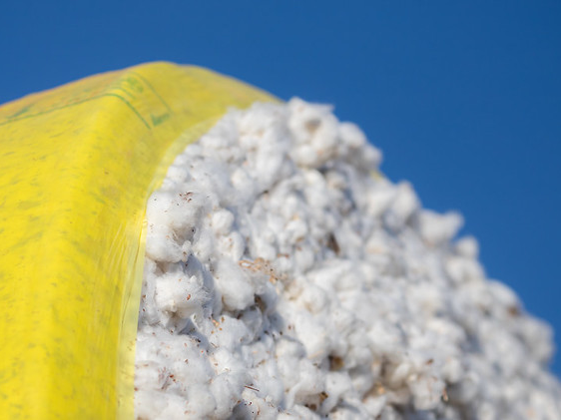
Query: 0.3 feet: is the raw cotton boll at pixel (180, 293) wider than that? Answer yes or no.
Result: No.
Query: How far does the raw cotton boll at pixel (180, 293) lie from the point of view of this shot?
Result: 4.3 feet.
